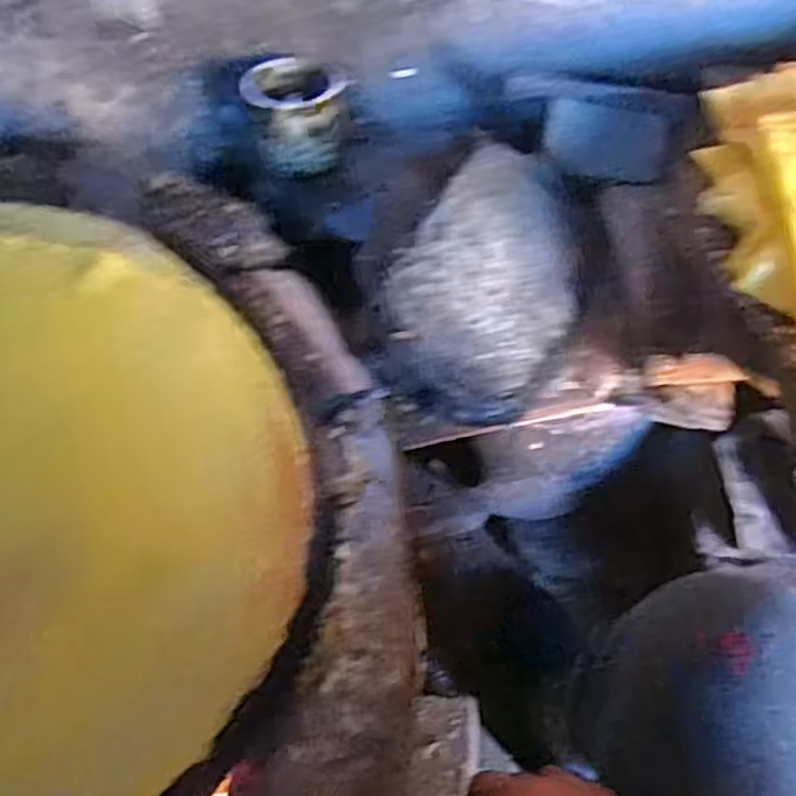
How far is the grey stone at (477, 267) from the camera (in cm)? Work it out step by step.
Edges: (479, 143), (479, 425)
Physical size ~ 23.3 cm
Size in the image = 425 - 143 = 282 px
Focal length ~ 830 px
Depth = focal length * physical size / size in the image = 830 * 23.3 / 282 = 68.6 cm
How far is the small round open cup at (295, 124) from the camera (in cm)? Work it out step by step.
Edges: (295, 56), (295, 178)
Physical size ~ 12.2 cm
Size in the image = 178 - 56 = 122 px
Depth = focal length * physical size / size in the image = 830 * 12.2 / 122 = 83.0 cm
